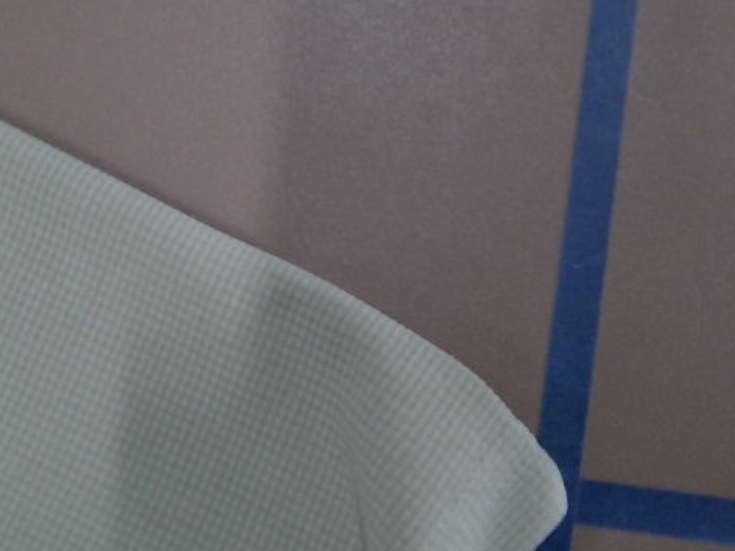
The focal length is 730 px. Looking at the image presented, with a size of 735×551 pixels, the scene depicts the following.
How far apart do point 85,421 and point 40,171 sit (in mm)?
56

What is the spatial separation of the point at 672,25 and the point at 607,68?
18 millimetres

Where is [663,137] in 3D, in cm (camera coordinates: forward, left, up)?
(16.6, -6.6, 3.1)

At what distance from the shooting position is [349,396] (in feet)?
0.504

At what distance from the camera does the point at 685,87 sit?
0.166 m

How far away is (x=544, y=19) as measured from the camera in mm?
166

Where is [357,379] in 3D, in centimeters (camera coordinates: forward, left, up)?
(15.3, 0.2, -2.2)

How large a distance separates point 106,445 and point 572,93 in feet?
0.424

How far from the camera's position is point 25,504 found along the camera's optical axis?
6.06 inches

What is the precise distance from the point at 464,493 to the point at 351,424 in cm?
2.7

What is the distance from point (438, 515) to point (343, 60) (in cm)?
10.1

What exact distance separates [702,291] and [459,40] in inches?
3.07

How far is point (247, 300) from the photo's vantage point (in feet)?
0.513

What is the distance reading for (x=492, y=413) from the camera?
153mm

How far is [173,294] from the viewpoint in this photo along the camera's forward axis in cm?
15.7

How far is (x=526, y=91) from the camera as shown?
16.5 cm

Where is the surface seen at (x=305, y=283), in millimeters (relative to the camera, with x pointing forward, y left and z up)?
(158, 14, -2)

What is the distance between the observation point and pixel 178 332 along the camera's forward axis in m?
0.156
